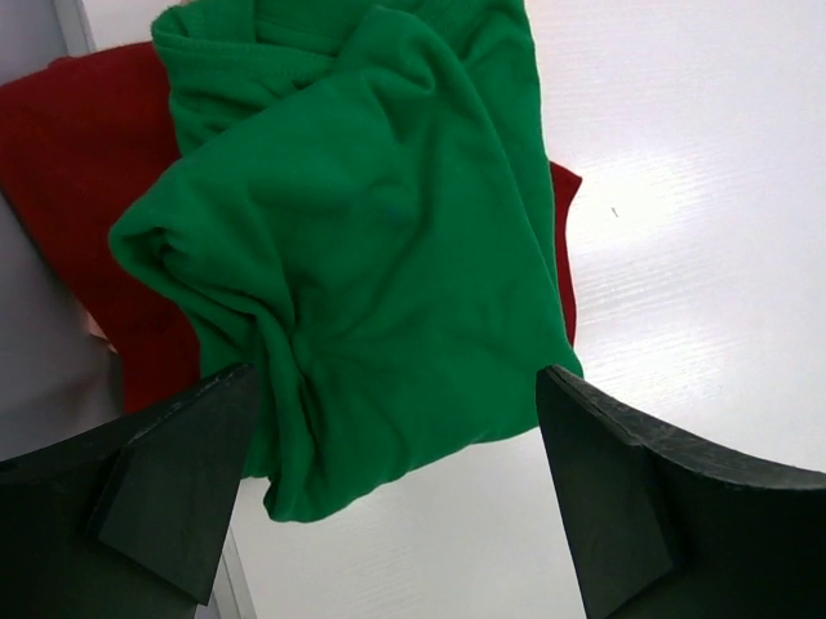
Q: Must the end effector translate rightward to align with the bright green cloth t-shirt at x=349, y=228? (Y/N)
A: N
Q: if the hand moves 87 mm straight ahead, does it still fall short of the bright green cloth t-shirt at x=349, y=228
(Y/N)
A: N
